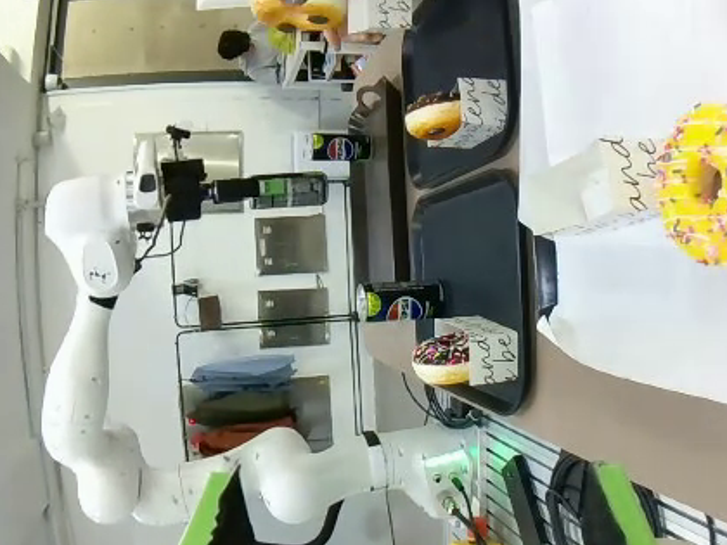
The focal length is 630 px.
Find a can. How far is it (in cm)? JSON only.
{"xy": [329, 147], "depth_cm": 110.5}
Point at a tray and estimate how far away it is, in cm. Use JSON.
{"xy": [468, 234], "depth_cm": 75.9}
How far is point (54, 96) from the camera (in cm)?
387.8
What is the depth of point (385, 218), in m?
1.093
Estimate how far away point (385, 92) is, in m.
1.021
